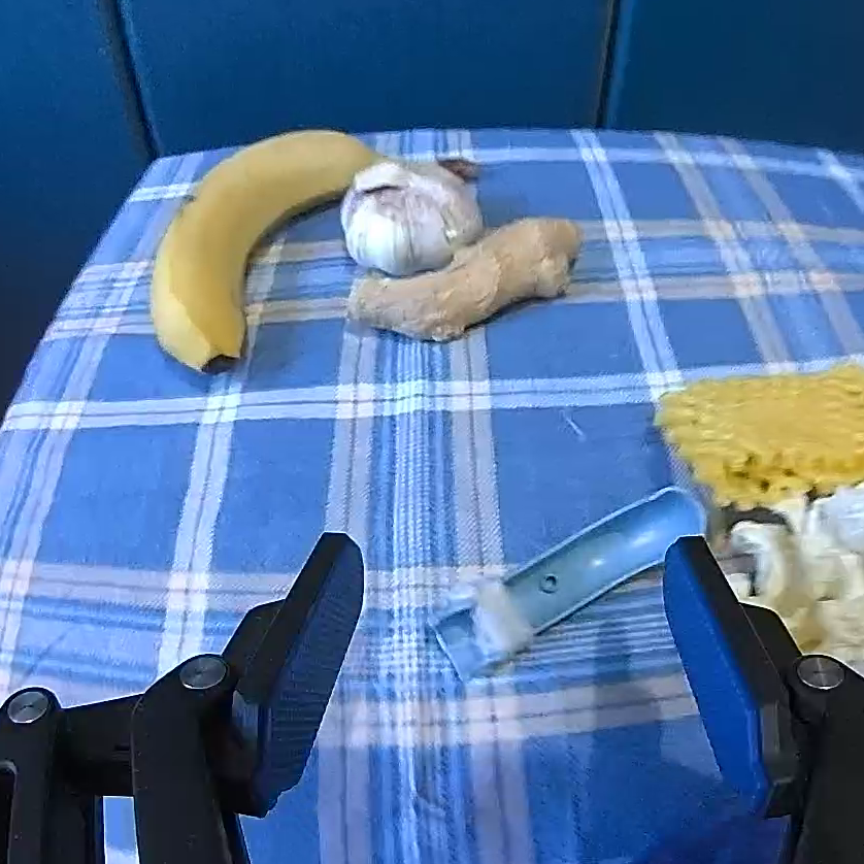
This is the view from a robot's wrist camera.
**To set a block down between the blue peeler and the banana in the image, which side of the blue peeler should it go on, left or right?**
left

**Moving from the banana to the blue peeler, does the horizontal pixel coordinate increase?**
yes

